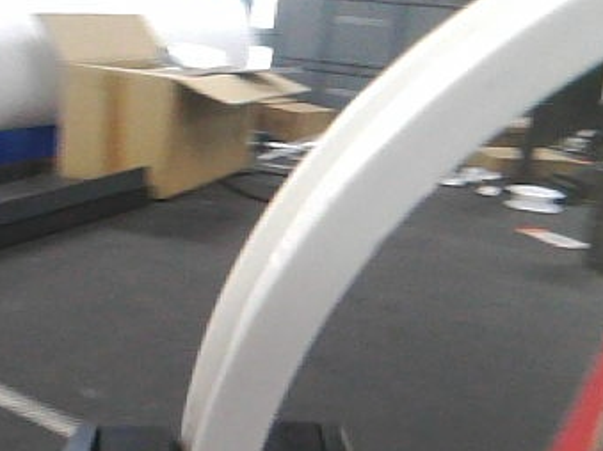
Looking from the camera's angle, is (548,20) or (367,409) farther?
(367,409)

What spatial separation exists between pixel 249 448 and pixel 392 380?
3.157 ft

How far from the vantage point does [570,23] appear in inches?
3.47

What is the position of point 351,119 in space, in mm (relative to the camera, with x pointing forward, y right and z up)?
(106, 6, 13)

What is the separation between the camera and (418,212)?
5.755 feet

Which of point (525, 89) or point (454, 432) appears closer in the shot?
point (525, 89)

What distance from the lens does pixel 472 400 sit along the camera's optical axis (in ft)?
3.358

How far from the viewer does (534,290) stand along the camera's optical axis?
1.383 metres

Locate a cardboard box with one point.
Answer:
(150, 110)

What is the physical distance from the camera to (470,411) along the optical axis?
996 millimetres

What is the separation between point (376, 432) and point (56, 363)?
1.180ft

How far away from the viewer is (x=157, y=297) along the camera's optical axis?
1.198 metres

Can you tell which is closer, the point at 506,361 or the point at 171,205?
the point at 506,361

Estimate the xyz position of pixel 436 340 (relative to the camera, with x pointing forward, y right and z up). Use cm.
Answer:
(115.6, 17.1, -14.7)

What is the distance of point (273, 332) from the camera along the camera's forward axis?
0.091 meters

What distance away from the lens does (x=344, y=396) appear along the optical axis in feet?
3.223

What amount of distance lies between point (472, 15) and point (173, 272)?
4.003ft

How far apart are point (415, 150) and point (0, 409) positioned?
0.855 metres
